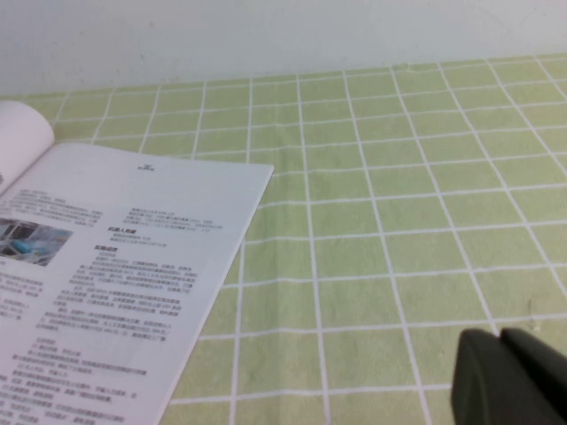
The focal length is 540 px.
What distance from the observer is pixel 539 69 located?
1.753 ft

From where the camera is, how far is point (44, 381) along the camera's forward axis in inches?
11.76

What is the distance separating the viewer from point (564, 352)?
292 millimetres

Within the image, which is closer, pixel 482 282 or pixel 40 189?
pixel 482 282

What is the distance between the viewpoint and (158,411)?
28.0cm

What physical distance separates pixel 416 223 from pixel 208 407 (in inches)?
7.44

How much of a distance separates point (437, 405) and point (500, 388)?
198 millimetres

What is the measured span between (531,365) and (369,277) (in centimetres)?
24.4

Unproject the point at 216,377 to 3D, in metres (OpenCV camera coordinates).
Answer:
(-0.035, 0.084, 0.293)

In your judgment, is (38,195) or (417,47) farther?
(417,47)

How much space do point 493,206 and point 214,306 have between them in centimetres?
20.8

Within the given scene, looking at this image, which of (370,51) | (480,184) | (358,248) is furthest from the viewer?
(370,51)

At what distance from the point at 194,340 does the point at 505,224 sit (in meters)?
0.221

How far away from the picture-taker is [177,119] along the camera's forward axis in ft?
1.678

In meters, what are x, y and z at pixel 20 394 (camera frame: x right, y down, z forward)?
(-0.141, 0.092, 0.293)

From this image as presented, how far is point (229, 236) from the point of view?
37.9cm

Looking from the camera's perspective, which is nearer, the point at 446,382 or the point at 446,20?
the point at 446,382

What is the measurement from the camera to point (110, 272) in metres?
0.359

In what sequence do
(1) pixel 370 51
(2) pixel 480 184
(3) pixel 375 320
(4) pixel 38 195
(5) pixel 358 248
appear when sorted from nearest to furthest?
(3) pixel 375 320
(5) pixel 358 248
(2) pixel 480 184
(4) pixel 38 195
(1) pixel 370 51

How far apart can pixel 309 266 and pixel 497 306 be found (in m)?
0.115

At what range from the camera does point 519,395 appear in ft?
0.286

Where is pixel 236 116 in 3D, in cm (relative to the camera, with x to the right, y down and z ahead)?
(-4.2, -10.2, 50.8)

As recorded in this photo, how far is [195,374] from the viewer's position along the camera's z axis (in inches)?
11.62
